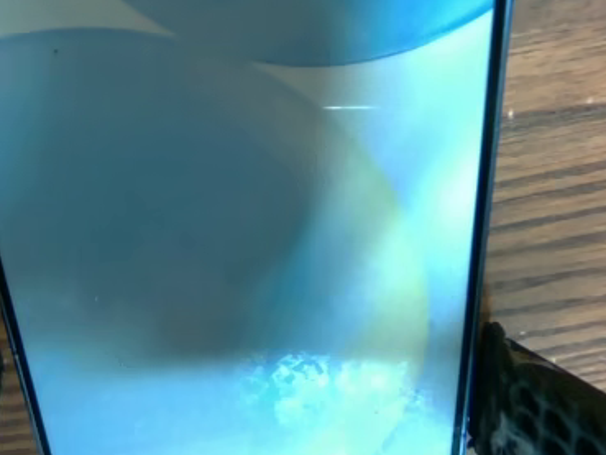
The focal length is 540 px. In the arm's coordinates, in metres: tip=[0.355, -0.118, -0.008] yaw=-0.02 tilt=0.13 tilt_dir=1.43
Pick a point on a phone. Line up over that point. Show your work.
Phone: pixel (219, 45)
Spot straight below the gripper: (236, 360)
Offset right in the image ≈ -0.003 m
Offset up in the image ≈ 0.056 m
Image right, in the arm's axes = (cos(yaw), sin(yaw)) = (cos(-0.02), sin(-0.02)) = (1.000, -0.020)
Image up, in the arm's axes = (-sin(yaw), cos(yaw)) = (0.020, 1.000)
Move = offset right * image right + offset up * image up = -0.003 * (1.000, -0.020) + 0.056 * (0.020, 1.000) = (-0.002, 0.056) m
Goal = tip + move = (0.355, -0.118) + (-0.002, 0.056) = (0.353, -0.062) m
Distance to move = sqrt((-0.002)^2 + 0.056^2) = 0.056 m
Lined up to begin with (within 0.02 m)? 0.056 >= 0.02, so no
